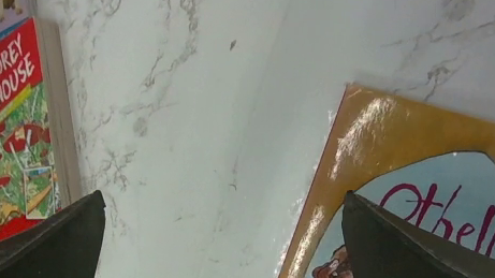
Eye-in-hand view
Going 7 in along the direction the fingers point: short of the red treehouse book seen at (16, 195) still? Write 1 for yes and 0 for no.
0
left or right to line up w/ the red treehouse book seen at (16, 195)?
left
